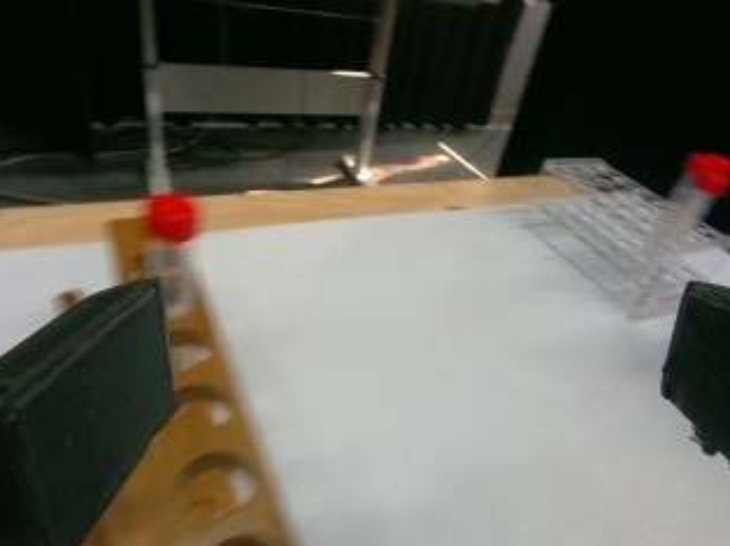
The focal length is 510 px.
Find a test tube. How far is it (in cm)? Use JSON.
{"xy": [703, 184], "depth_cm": 36.5}
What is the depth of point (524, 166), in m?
1.628
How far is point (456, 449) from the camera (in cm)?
28.6
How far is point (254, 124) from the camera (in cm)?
222.1
